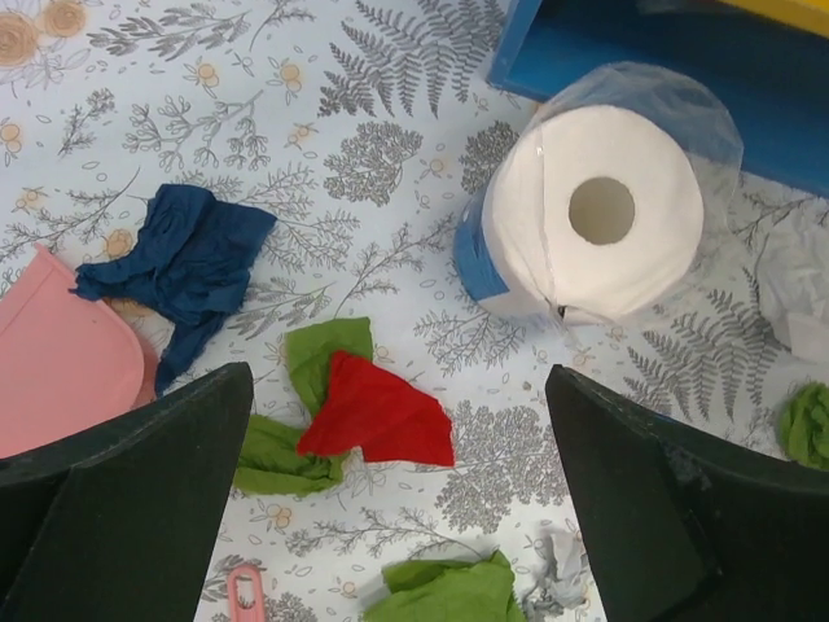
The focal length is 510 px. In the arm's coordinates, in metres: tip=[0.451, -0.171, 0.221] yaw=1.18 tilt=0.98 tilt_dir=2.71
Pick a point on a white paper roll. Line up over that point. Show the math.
White paper roll: pixel (593, 214)
Going straight down, the gripper lands at: (382, 371)
Offset right in the picture ≈ 0.103 m
Offset up in the picture ≈ 0.080 m
Picture right, in the arm's axes = (cos(yaw), sin(yaw)) = (cos(1.18), sin(1.18)) = (0.381, 0.925)
Picture up, in the arm's axes = (-sin(yaw), cos(yaw)) = (-0.925, 0.381)
Move = offset right × picture right + offset up × picture up = 0.103 × (0.381, 0.925) + 0.080 × (-0.925, 0.381) = (-0.035, 0.126) m
Target = tip + move = (0.451, -0.171) + (-0.035, 0.126) = (0.416, -0.045) m
Distance to move = √((-0.035)² + 0.126²) = 0.131 m
Already lined up (within 0.02 m)? 0.131 ≥ 0.02, so no
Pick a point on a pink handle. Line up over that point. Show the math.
Pink handle: pixel (246, 570)
Going straight down, the gripper lands at: (382, 371)
Offset right in the picture ≈ -0.087 m
Offset up in the picture ≈ -0.130 m
Picture right, in the arm's axes = (cos(yaw), sin(yaw)) = (cos(1.18), sin(1.18)) = (0.381, 0.925)
Picture up, in the arm's axes = (-sin(yaw), cos(yaw)) = (-0.925, 0.381)
Move = offset right × picture right + offset up × picture up = -0.087 × (0.381, 0.925) + (-0.130) × (-0.925, 0.381) = (0.087, -0.130) m
Target = tip + move = (0.451, -0.171) + (0.087, -0.130) = (0.538, -0.301) m
Distance to move = √(0.087² + (-0.130)²) = 0.156 m
Already lined up (within 0.02 m)? 0.156 ≥ 0.02, so no
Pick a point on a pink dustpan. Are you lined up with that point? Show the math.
Pink dustpan: pixel (75, 368)
Going straight down, the gripper lands at: (382, 371)
Offset right in the picture ≈ -0.204 m
Offset up in the picture ≈ 0.000 m
Picture right, in the arm's axes = (cos(yaw), sin(yaw)) = (cos(1.18), sin(1.18)) = (0.381, 0.925)
Picture up, in the arm's axes = (-sin(yaw), cos(yaw)) = (-0.925, 0.381)
Move = offset right × picture right + offset up × picture up = -0.204 × (0.381, 0.925) + 0.000 × (-0.925, 0.381) = (-0.078, -0.189) m
Target = tip + move = (0.451, -0.171) + (-0.078, -0.189) = (0.373, -0.360) m
Distance to move = √((-0.078)² + (-0.189)²) = 0.204 m
Lined up (within 0.02 m)? 0.204 ≥ 0.02, so no
